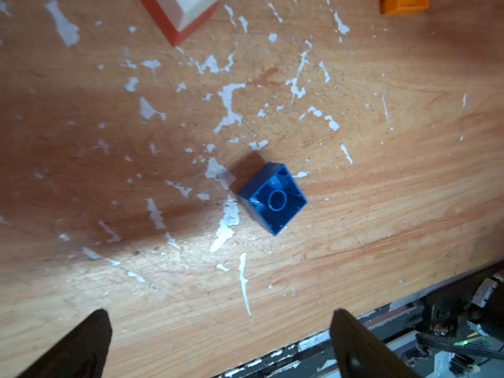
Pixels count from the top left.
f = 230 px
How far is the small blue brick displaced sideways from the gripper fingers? Right by 1.4 inches
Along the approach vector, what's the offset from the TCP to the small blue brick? 2.7 inches
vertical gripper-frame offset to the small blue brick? Up by 0.6 inches
